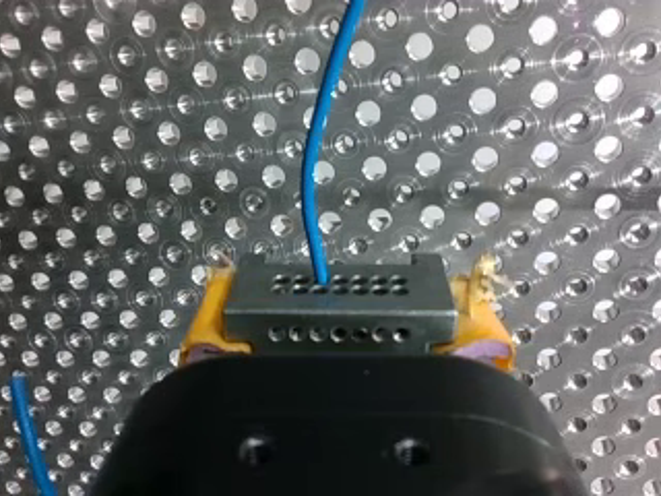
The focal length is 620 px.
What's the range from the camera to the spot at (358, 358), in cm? 8.7 centimetres
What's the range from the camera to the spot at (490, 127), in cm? 21.6 centimetres
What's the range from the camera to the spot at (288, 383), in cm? 8.3 centimetres
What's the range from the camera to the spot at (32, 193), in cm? 27.0 centimetres
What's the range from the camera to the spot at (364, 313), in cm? 11.5 centimetres
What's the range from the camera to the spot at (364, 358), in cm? 8.7 centimetres
